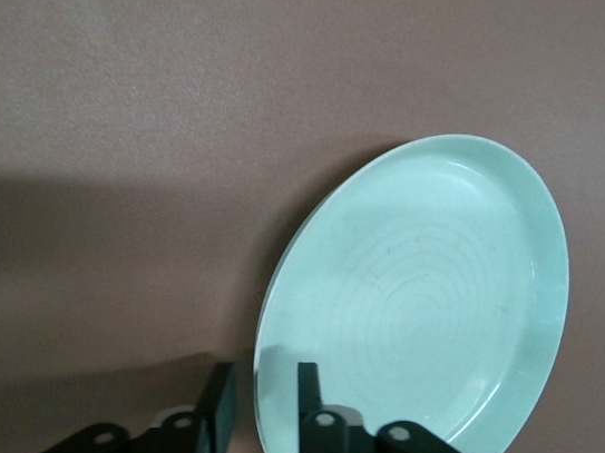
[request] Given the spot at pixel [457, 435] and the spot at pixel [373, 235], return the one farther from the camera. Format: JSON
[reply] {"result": "spot at pixel [457, 435]"}
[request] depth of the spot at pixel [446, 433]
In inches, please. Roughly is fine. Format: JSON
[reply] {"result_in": 9}
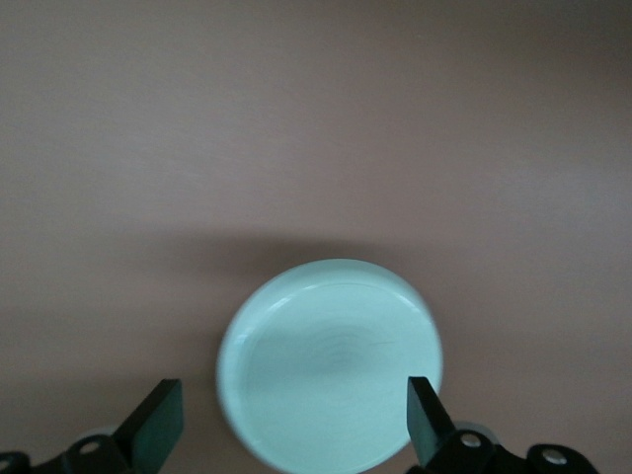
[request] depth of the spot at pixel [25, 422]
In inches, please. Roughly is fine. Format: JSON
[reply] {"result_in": 11}
